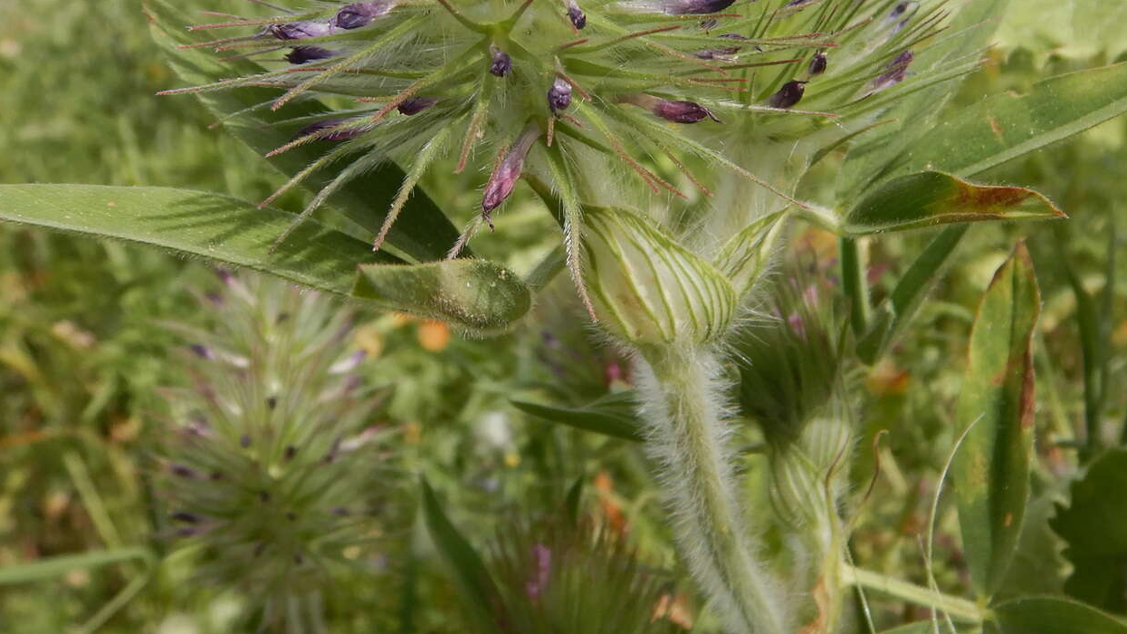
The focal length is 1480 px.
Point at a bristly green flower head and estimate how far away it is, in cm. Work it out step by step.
Pixel: (272, 448)
Edge pixels: (269, 615), (277, 281)
Apparent size = sqrt((277 - 269)**2 + (615 - 281)**2) = 334 px
Physical size ~ 3.4 cm
Distance from the camera = focal length * physical size / apparent size = 1480 * 3.4 / 334 = 15.1 cm
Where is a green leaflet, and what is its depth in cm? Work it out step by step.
Pixel: (998, 422)
Edge pixels: (983, 592), (1020, 244)
Apparent size = sqrt((1020 - 983)**2 + (592 - 244)**2) = 350 px
Physical size ~ 2.9 cm
Distance from the camera = focal length * physical size / apparent size = 1480 * 2.9 / 350 = 12.3 cm
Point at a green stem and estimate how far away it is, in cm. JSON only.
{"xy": [707, 493], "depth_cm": 10.9}
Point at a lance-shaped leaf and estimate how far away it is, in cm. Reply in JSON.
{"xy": [182, 225], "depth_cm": 10.1}
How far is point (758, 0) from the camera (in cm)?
10.9
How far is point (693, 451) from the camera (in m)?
0.109
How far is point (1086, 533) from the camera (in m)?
0.149
